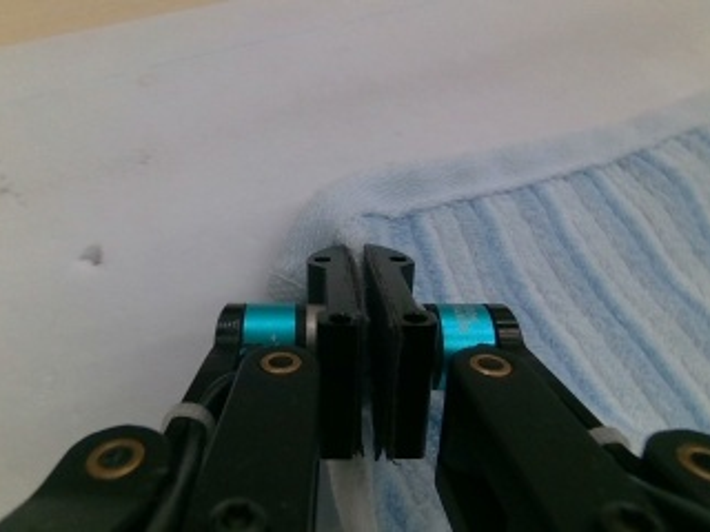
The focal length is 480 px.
- pixel (555, 85) z distance from camera (inches): 6.5
- pixel (411, 47) z distance from camera (inches): 6.6
- pixel (680, 466) z distance from camera (inches): 2.2
- pixel (154, 220) z distance from camera (inches): 4.9
